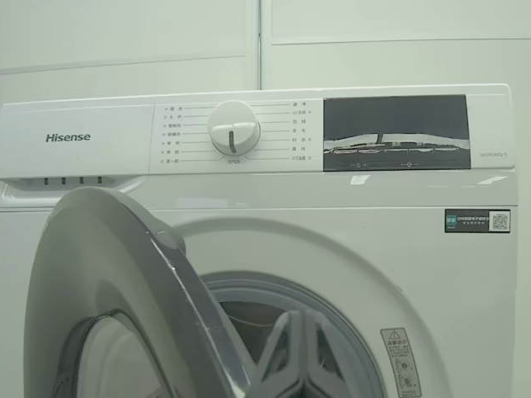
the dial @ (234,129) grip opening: 5.1 cm
